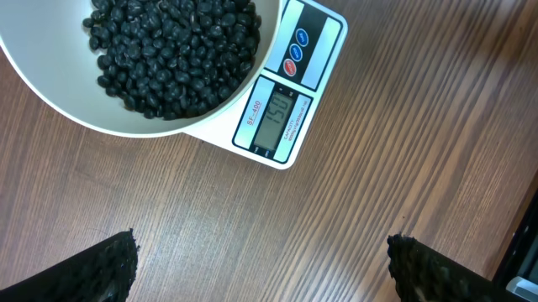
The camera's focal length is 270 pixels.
L/R offset from the gripper to the bowl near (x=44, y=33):
15.1 centimetres left
the scale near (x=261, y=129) horizontal offset from tool tip:
0.7 centimetres left
camera range to the bowl:
18.2 centimetres
